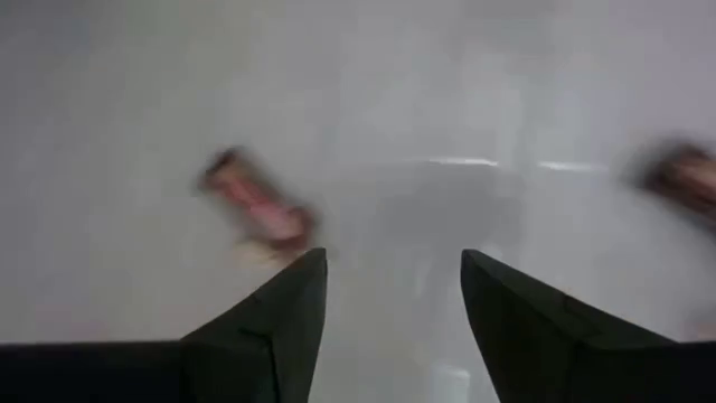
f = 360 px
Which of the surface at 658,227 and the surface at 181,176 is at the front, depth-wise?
The surface at 658,227.
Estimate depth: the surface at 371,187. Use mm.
Approximately 263 mm.
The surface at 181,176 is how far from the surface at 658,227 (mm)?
Approximately 340 mm.
